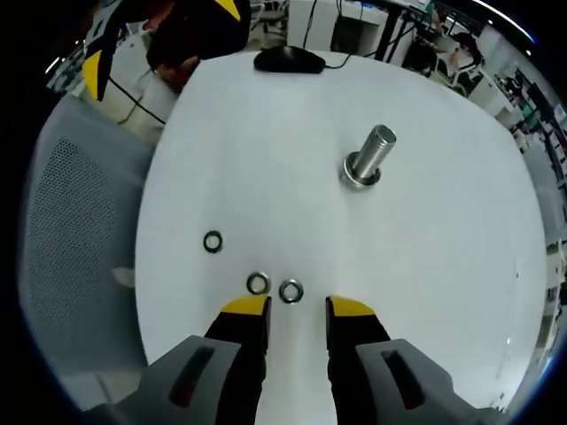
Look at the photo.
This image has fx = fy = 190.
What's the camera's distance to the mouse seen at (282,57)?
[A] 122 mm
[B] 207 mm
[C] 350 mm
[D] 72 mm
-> [B]
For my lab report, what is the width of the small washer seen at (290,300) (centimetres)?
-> 1.9 cm.
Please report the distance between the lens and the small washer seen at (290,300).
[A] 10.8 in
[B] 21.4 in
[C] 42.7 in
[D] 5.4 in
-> [D]
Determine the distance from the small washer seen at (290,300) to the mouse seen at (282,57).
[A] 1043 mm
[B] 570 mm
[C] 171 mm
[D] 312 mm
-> [D]
